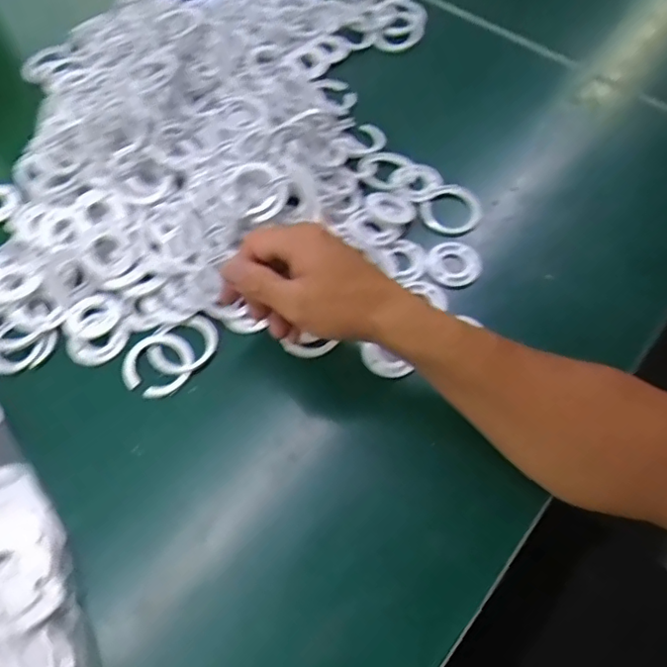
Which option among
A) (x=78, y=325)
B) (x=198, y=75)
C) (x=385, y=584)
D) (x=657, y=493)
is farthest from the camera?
(x=198, y=75)

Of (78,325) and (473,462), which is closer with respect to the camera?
(473,462)

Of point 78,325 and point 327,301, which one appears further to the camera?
point 78,325

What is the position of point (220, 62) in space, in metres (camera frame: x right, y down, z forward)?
(-0.112, -0.269, 0.568)

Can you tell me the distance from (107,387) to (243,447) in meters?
0.12

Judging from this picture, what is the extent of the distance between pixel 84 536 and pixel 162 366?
13.2 cm

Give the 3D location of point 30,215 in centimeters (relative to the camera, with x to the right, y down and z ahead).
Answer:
(-25.5, -9.9, 48.1)

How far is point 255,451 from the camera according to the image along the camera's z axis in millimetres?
427

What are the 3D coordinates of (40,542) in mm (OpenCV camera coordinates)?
(-193, 137, 375)

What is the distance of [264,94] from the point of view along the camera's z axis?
52.5cm

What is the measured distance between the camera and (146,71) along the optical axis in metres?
0.52

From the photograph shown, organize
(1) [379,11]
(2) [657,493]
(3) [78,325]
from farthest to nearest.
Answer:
(1) [379,11] → (3) [78,325] → (2) [657,493]

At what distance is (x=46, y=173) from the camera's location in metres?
0.50

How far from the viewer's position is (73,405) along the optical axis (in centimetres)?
43.7

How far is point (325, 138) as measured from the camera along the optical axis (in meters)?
0.53

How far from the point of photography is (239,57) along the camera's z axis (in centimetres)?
56.6

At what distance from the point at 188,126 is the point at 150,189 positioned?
84 millimetres

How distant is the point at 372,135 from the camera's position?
0.56 metres

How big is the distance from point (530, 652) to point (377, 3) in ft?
2.37

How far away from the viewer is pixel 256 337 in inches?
18.08

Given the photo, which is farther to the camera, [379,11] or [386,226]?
[379,11]

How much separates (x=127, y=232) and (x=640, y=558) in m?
0.56

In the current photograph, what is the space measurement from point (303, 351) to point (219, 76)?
0.29m
